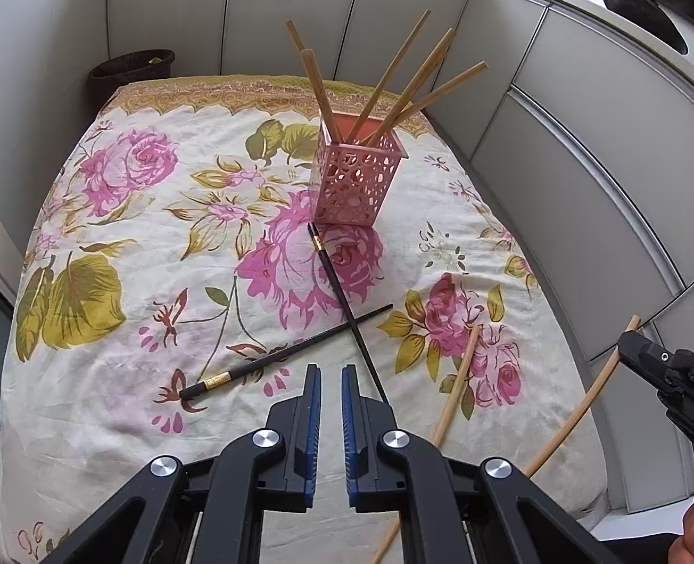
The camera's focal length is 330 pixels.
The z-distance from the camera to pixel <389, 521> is 19 cm.
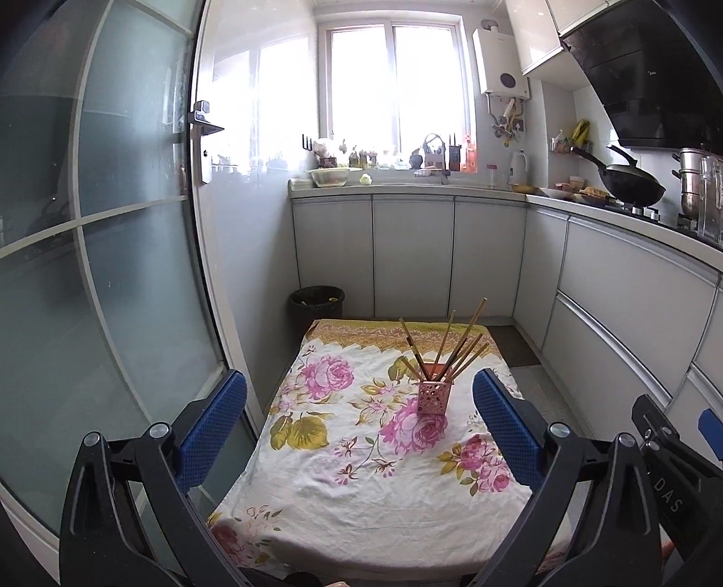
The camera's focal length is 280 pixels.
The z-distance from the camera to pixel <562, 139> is 113 cm.
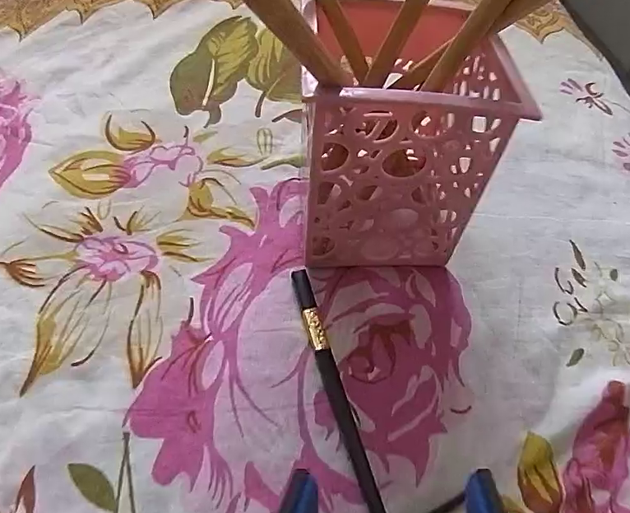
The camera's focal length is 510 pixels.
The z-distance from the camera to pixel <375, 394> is 20 cm.
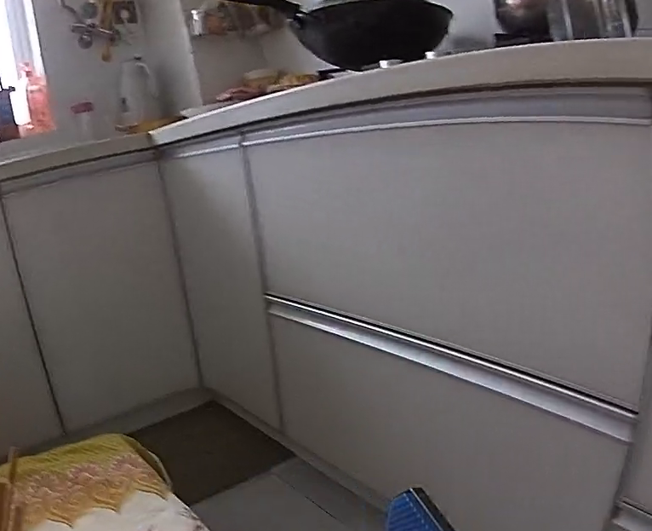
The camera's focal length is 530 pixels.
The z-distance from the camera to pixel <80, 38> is 156 cm.
